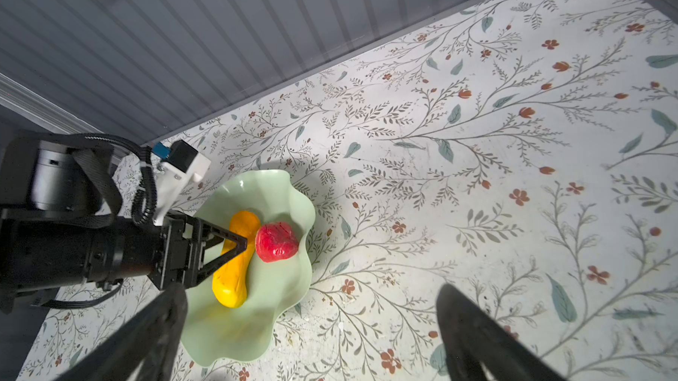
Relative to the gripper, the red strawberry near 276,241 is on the left.
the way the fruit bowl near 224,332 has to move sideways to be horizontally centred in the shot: right.
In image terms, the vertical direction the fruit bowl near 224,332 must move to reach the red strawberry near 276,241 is up.
